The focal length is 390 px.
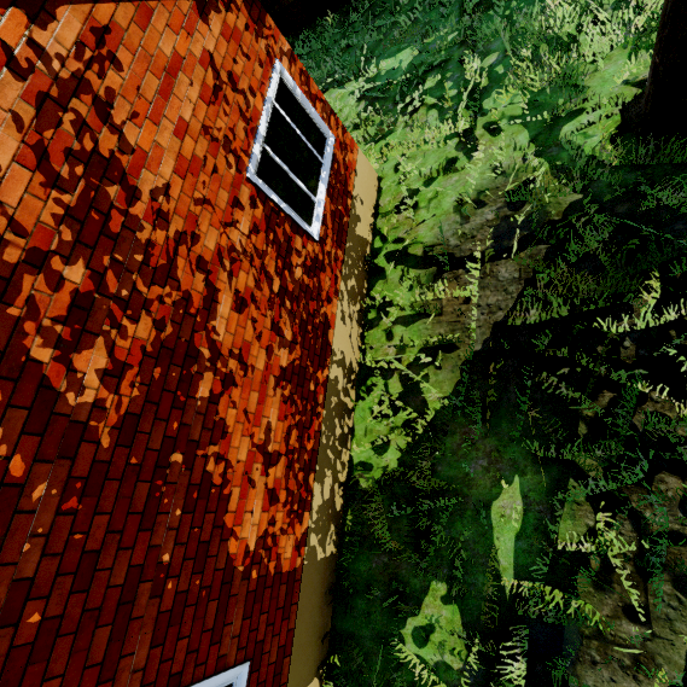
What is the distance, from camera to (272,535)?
4.42 meters

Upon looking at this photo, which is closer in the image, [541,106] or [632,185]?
[632,185]

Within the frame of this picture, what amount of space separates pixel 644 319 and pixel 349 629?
525cm

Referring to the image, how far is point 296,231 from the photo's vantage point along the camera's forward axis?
526cm

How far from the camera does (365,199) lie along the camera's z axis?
23.1 feet

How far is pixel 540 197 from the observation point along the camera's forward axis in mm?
5546

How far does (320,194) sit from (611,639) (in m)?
6.24

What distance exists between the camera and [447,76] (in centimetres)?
752

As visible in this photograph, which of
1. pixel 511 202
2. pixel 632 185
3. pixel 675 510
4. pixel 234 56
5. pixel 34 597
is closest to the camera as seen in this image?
pixel 34 597

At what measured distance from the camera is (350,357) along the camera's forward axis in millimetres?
6141

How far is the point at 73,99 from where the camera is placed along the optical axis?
3066mm

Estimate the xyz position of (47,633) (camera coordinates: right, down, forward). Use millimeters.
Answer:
(-1952, 1917, 2675)

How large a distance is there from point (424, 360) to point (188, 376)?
318 centimetres

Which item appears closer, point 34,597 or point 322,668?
point 34,597

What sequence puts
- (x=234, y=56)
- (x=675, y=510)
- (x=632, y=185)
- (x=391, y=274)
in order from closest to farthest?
(x=675, y=510) < (x=234, y=56) < (x=632, y=185) < (x=391, y=274)

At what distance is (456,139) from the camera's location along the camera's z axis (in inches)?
269

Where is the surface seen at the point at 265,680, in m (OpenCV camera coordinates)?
(-0.82, 3.54, 4.16)

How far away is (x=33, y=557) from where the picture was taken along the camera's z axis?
264cm

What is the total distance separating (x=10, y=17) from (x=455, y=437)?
18.7ft

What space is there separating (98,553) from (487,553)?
387 cm

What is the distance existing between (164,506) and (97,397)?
43.7 inches

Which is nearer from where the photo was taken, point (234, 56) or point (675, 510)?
point (675, 510)

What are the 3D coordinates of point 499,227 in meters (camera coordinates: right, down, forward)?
(2.38, -1.77, 5.77)
